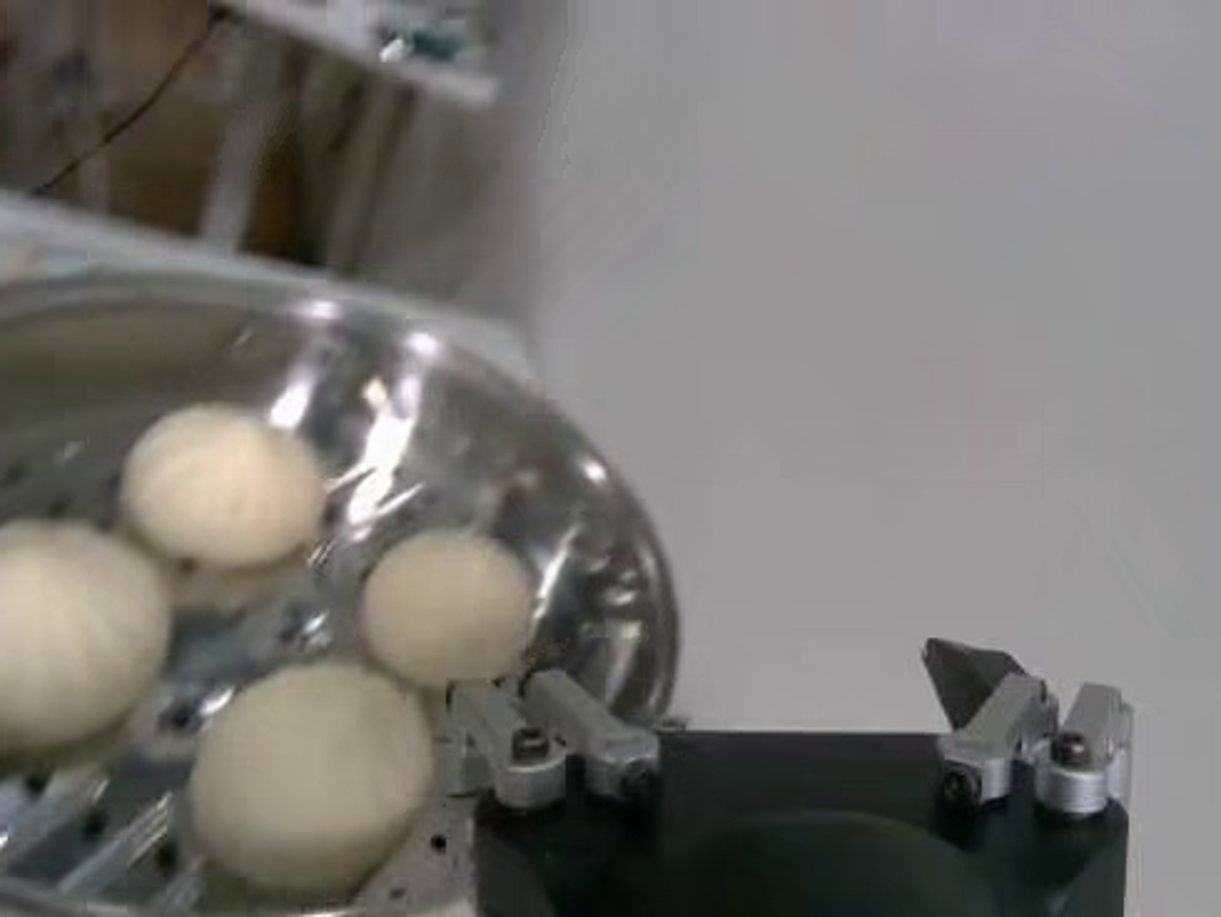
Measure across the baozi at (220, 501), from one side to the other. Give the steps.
True size ~ 6.6 cm
Opposite edges: (206, 563), (242, 410)
Size in pixels = sqrt((242 - 206)**2 + (563 - 410)**2) = 157 px
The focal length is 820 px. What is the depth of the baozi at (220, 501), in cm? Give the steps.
Distance from the camera = focal length * true size / size in pixels = 820 * 6.6 / 157 = 34.5 cm
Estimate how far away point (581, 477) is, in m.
0.414
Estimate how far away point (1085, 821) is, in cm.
14.5
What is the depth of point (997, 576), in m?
0.421
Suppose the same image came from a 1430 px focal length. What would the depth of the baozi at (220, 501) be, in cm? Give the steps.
Distance from the camera = focal length * true size / size in pixels = 1430 * 6.6 / 157 = 60.1 cm
